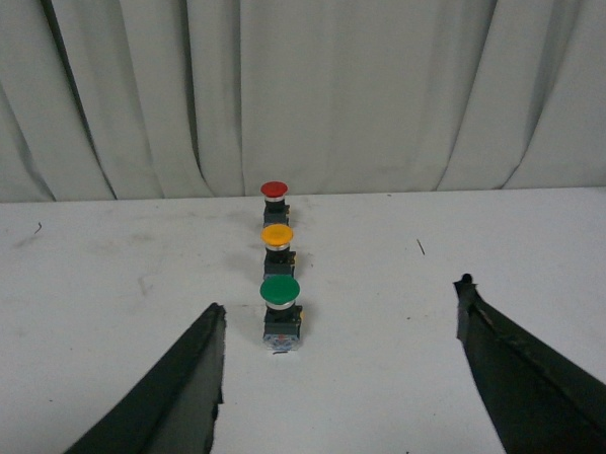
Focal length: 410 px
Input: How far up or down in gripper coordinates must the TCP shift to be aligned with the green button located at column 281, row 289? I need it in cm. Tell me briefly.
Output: It's 18.4cm down in the gripper's frame.
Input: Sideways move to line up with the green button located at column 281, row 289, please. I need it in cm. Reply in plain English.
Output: For the green button located at column 281, row 289: 1.8cm to the left.
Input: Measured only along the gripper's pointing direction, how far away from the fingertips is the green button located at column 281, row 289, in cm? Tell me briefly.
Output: Approx. 22.2cm.
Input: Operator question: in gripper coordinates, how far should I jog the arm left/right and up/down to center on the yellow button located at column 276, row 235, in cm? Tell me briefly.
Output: The gripper should go 2.6cm to the left and 18.0cm down.
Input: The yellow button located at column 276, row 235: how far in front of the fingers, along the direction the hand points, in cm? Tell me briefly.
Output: Approx. 31.0cm.
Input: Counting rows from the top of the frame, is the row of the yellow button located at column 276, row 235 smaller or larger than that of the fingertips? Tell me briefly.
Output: The row number is smaller for the yellow button located at column 276, row 235.
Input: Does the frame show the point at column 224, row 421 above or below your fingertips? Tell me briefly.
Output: The point at column 224, row 421 appears below the fingertips in the frame.
